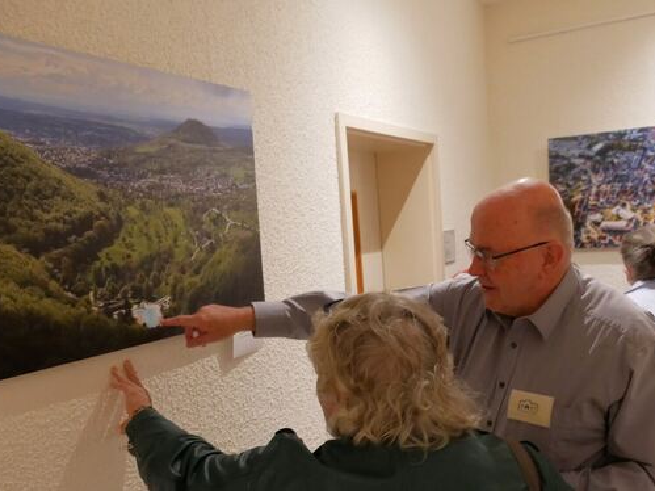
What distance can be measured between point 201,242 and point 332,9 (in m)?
1.23

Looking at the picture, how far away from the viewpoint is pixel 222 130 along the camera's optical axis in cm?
166

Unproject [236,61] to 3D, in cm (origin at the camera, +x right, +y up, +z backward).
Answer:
(-28, 58, -175)

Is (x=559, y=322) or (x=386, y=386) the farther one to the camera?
(x=559, y=322)

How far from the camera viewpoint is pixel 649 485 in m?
1.15

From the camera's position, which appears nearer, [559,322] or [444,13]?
[559,322]

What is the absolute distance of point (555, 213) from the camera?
1.35m

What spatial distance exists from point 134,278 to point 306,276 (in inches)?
31.7

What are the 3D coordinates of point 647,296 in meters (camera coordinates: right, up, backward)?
(1.39, -0.22, -2.41)

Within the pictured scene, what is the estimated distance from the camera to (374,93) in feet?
8.52

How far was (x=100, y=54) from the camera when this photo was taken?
1.33 metres

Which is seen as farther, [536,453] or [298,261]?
[298,261]

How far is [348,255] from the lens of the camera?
234 centimetres

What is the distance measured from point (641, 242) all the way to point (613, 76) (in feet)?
6.23

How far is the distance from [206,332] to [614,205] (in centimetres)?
333

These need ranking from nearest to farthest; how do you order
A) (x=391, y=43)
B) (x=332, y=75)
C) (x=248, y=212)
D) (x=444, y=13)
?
(x=248, y=212), (x=332, y=75), (x=391, y=43), (x=444, y=13)

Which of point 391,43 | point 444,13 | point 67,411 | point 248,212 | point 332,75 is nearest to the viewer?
point 67,411

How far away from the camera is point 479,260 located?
1.41 m

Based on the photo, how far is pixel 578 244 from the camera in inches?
157

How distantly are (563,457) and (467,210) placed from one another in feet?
8.71

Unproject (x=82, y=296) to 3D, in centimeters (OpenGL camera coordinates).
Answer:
(-54, -11, -125)

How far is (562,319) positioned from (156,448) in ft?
3.12

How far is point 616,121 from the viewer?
3854 mm
